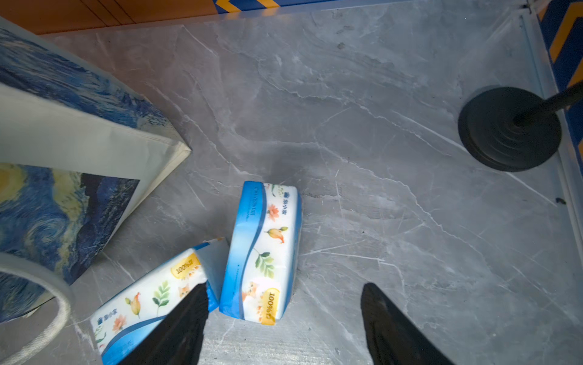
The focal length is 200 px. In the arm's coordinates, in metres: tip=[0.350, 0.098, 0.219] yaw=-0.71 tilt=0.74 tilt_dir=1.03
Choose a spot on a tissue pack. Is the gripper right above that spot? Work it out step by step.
Tissue pack: pixel (258, 285)
Where the gripper would land: (307, 256)
Gap right in the image ≈ -0.046 m
Gap up in the image ≈ -0.020 m
Image right, in the arm's axes = (cos(yaw), sin(yaw)) = (cos(-0.71), sin(-0.71)) = (0.758, -0.652)
Image up, in the arm's axes = (-sin(yaw), cos(yaw)) = (0.652, 0.758)
Move = gap right · image right + gap up · image up = -0.046 · (0.758, -0.652) + (-0.020) · (0.652, 0.758) = (-0.048, 0.015) m
Goal = tip + move = (0.350, 0.098) + (-0.048, 0.015) = (0.302, 0.113) m
Length of the move = √((-0.048)² + 0.015²) = 0.050 m
Lined up (within 0.02 m)? 0.050 ≥ 0.02, so no
